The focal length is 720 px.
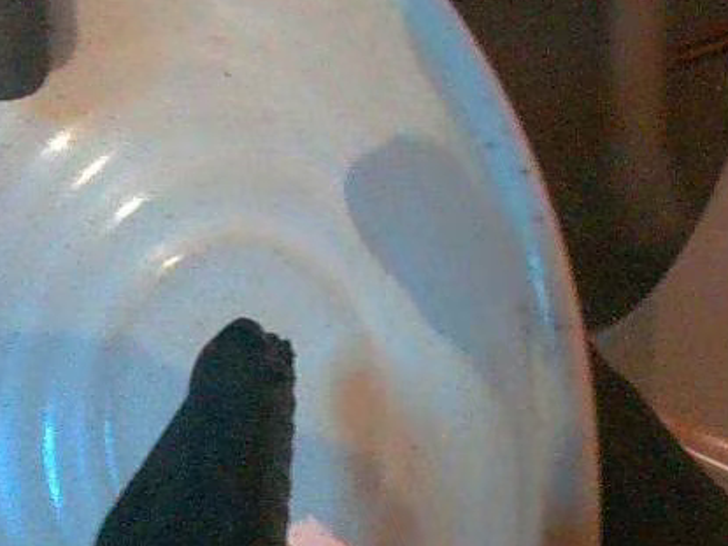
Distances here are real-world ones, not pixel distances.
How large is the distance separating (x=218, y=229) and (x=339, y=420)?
1.67 inches

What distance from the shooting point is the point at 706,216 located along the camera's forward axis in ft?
0.551

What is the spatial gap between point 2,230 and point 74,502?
6.2 cm

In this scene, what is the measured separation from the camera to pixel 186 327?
14.1 centimetres

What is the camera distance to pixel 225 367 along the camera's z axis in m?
0.086

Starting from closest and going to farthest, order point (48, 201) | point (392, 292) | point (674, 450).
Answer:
point (674, 450), point (392, 292), point (48, 201)

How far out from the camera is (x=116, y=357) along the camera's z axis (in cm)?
15.0

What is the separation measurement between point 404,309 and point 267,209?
3.4cm

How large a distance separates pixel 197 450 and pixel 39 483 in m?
0.103

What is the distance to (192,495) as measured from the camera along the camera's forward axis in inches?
2.62

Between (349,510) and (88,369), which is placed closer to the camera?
(349,510)

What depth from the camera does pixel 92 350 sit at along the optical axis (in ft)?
0.498

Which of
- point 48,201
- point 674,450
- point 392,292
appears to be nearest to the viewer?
point 674,450

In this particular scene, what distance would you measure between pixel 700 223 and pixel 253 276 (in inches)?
4.24

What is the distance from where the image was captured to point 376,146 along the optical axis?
0.092 metres

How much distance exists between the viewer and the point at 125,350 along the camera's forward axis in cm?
14.9

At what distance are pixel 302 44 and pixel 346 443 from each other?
67 mm

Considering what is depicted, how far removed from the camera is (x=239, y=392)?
80 mm

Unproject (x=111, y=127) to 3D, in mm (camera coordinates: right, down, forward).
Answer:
(-48, -27, 133)

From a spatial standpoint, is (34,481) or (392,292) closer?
(392,292)

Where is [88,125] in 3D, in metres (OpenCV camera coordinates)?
(-0.054, -0.028, 0.135)

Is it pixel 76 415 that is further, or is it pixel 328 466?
pixel 76 415

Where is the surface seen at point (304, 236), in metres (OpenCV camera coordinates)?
(-0.011, -0.006, 0.121)
